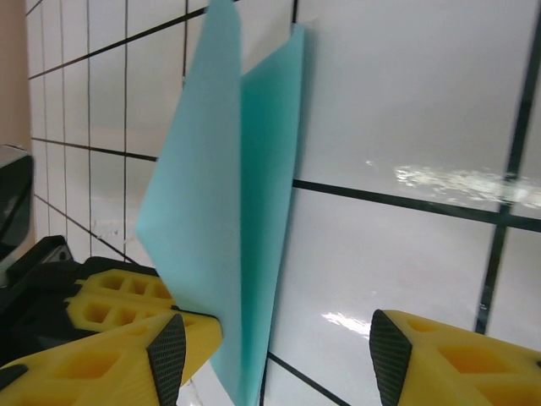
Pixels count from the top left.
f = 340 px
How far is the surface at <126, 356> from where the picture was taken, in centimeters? Somewhere near 6.7 cm.
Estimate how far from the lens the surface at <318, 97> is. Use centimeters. That's 15.6 cm.
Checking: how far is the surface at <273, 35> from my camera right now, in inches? That's 6.8 in.
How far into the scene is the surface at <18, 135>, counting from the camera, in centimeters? The depth is 58.9 cm.
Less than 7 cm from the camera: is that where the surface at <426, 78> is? No.
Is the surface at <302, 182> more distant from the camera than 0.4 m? No.
